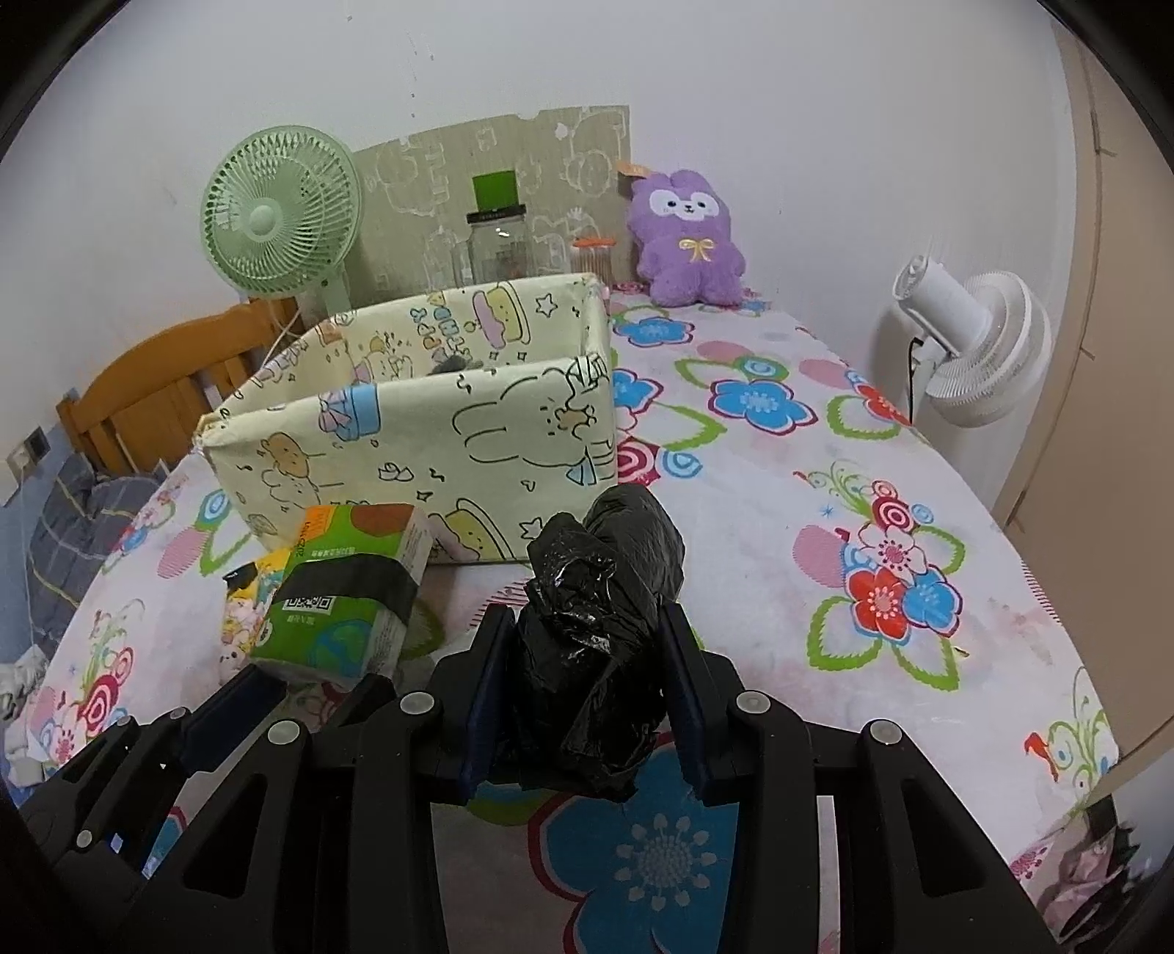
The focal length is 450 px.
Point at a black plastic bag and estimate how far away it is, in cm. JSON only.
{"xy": [585, 677], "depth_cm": 9.1}
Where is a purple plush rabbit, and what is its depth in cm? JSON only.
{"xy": [679, 223], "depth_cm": 46.8}
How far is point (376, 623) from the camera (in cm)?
13.0
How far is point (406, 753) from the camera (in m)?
0.062
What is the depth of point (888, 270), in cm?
58.4
